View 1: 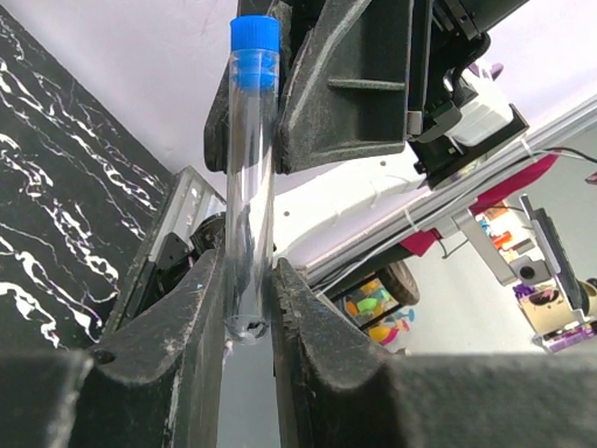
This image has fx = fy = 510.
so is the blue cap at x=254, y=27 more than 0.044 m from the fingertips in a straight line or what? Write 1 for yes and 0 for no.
1
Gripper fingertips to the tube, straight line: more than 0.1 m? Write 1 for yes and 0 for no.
0
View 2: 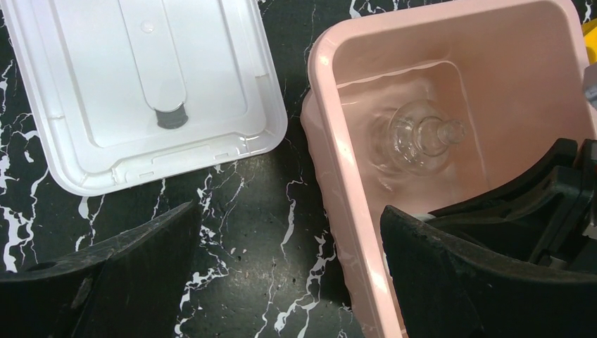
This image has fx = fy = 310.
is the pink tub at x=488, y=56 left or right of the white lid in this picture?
right
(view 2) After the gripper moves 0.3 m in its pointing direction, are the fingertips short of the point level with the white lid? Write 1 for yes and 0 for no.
0
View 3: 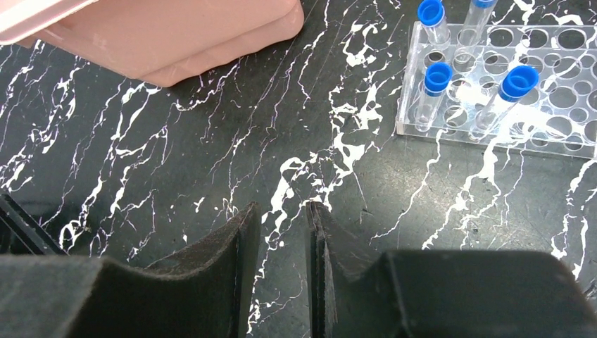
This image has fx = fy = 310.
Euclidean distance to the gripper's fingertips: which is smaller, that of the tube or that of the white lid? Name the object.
the tube
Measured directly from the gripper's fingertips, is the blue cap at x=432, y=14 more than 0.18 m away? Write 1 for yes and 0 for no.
0
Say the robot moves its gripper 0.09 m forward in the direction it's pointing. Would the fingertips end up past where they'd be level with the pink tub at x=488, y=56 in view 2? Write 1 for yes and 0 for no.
0
